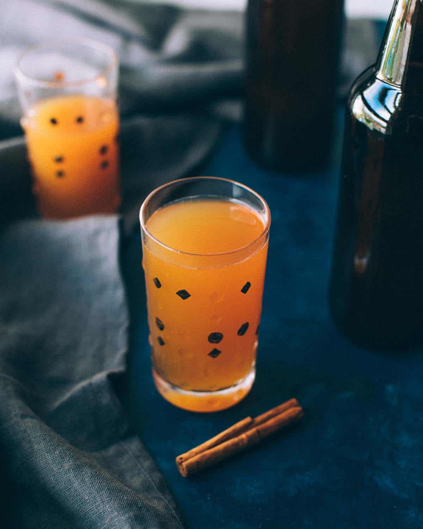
### Determine the physical width of the cinnamon stick. (Unit: cm)
~1.4 cm

### Determine the physical width of the glass in background seen at (72, 126). (Unit: cm)
~6.6 cm

### Determine the physical width of the tall glass of orange drink seen at (204, 287). (Unit: cm)
~6.4 cm

### Measure longest side of the cinnamon stick. (Unit: cm)
~7.5 cm

### What's the distance to the tall glass of orange drink seen at (204, 287) from the camera position, in cm?
~50.3 cm

### Find the real distance, not the image one, between the tall glass of orange drink seen at (204, 287) and the cinnamon stick seen at (238, 438). (Unit: cm)
~8.8 cm

### Which sits further from the lens, the glass in background seen at (72, 126) or the glass base seen at (203, 396)?
the glass in background

